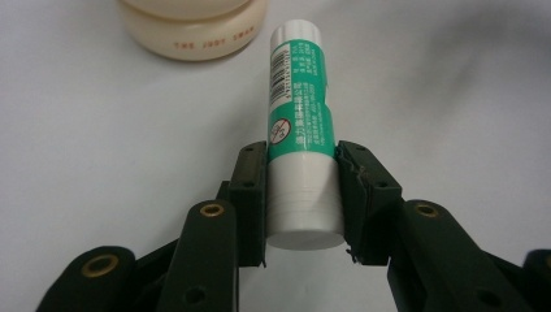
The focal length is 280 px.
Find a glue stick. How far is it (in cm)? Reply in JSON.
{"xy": [304, 225], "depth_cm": 7.3}
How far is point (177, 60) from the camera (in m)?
0.196
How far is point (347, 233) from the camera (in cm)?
7.8
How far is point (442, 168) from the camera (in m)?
0.179
